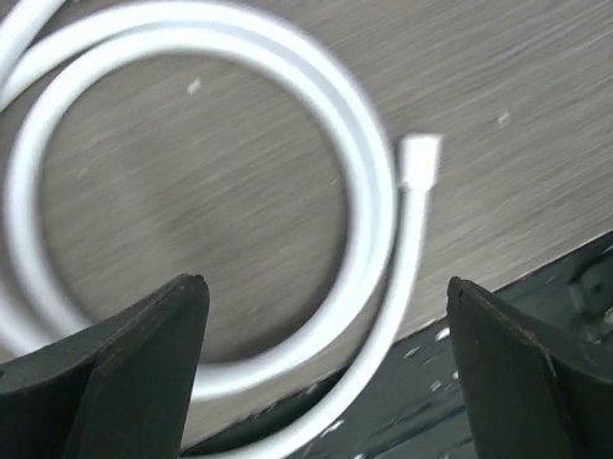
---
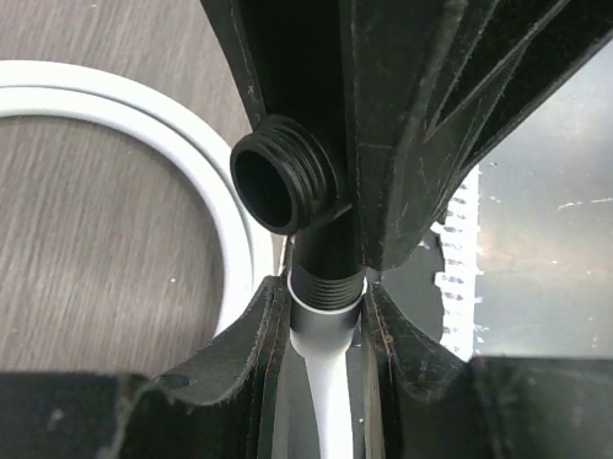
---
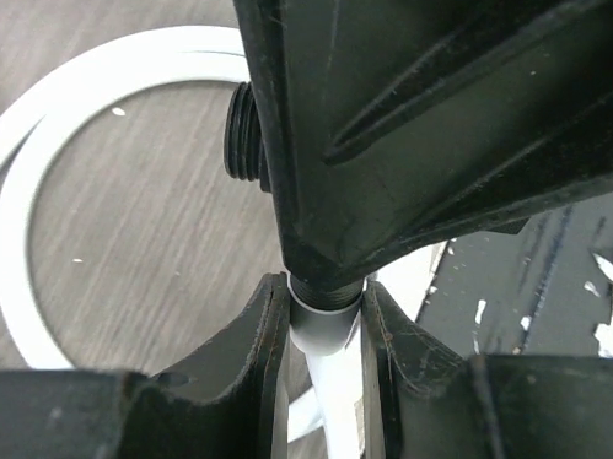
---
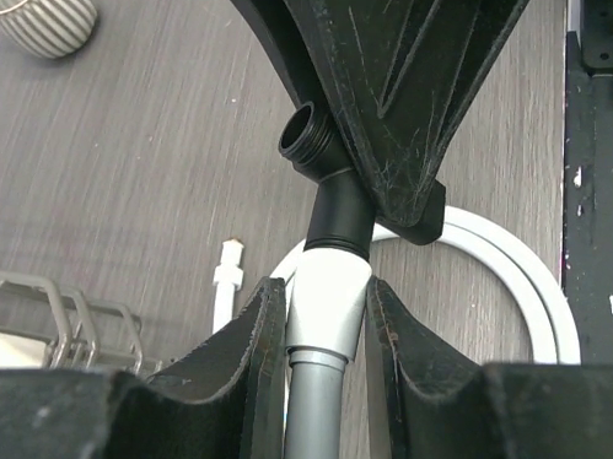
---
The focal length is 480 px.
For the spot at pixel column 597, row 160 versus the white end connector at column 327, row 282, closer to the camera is the white end connector at column 327, row 282.
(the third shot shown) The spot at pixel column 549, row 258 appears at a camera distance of 263 mm.
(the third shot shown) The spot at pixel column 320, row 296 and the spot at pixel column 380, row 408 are 39 mm apart.
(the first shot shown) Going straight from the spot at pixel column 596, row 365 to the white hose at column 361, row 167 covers 214 mm.
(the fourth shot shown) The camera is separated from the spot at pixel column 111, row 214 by 463 mm.
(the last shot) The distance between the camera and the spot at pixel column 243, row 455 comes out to 68 mm.
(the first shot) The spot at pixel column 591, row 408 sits 65 mm from the camera.
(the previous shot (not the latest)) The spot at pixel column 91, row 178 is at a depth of 254 mm.
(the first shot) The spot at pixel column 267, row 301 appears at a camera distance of 291 mm.
